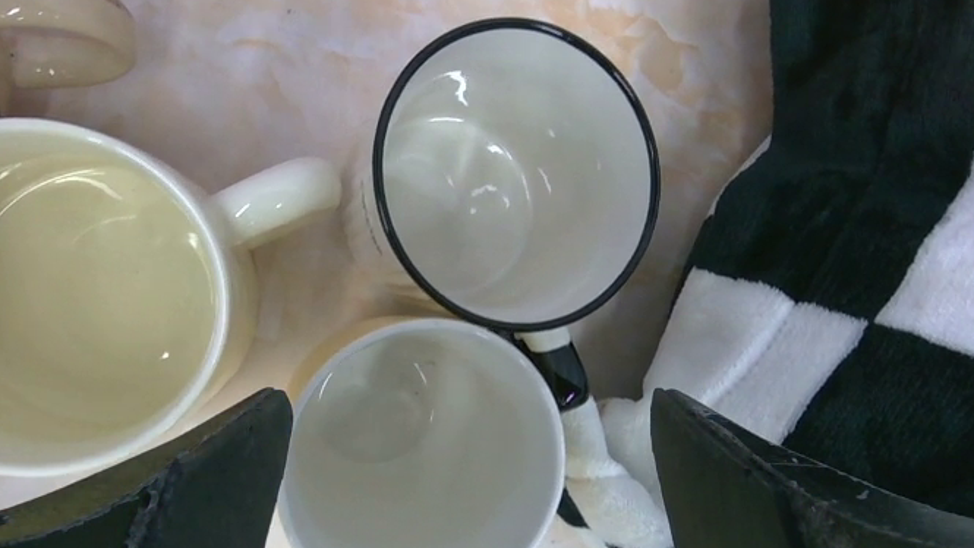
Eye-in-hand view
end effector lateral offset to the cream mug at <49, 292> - left: 0.15 m
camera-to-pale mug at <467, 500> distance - 0.21 m
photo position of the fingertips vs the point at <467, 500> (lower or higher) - higher
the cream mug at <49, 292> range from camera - 0.23 m
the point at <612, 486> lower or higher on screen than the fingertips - lower
